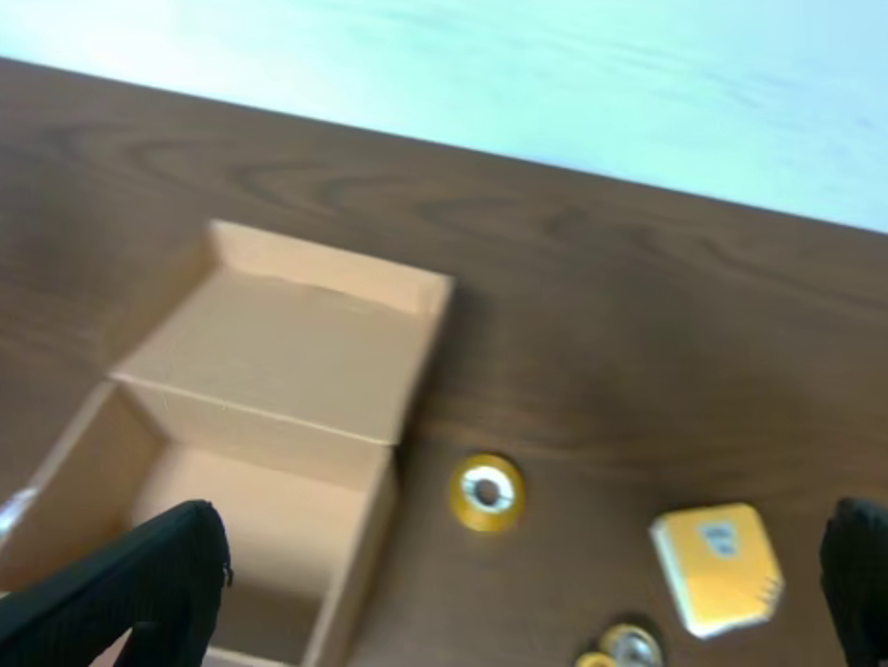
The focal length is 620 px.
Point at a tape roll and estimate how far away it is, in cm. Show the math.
Location: (484, 514)
Opposite edges: (486, 454), (486, 530)
Span in pixels = 530 - 454 = 76 px
Physical span: about 5.7 cm
Depth = focal length * physical span / span in pixels = 620 * 5.7 / 76 = 46.5 cm
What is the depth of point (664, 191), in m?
0.69
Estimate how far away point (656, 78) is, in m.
0.59
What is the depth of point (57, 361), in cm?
50.3
